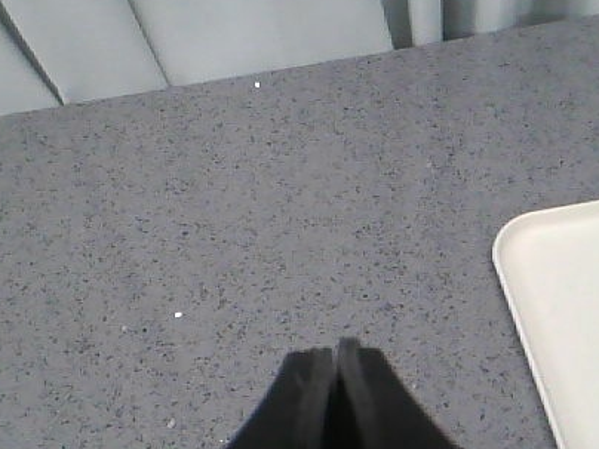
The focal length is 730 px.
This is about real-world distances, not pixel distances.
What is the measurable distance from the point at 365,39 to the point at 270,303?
25.5cm

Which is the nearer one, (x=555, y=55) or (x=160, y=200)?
(x=160, y=200)

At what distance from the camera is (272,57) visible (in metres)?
0.607

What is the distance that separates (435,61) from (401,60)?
0.092ft

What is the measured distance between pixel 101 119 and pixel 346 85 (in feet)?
0.661

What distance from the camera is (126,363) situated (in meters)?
0.458

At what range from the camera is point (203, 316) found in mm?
472

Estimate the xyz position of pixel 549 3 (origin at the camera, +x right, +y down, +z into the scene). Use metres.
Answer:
(0.217, -0.192, 0.626)

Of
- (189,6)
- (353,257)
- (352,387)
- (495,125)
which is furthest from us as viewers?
(189,6)

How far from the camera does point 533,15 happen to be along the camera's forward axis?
633mm

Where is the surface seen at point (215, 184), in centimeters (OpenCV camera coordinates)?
(-6.2, -3.0, 54.2)

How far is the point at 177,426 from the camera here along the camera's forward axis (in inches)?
16.82

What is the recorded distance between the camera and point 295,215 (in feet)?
1.685

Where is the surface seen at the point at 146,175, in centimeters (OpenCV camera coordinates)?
(-11.6, -3.7, 55.7)

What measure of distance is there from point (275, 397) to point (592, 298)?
0.381 meters

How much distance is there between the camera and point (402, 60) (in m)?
0.600

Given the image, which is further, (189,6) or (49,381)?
(189,6)

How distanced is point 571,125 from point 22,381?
41.3 cm

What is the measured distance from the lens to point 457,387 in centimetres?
41.7

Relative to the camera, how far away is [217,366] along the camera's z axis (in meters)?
0.448

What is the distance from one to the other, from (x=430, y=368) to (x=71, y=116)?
0.366 m

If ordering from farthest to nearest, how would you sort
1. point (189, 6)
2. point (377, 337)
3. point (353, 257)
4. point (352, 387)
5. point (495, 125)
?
point (189, 6)
point (495, 125)
point (353, 257)
point (377, 337)
point (352, 387)

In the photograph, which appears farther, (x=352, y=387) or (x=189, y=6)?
(x=189, y=6)
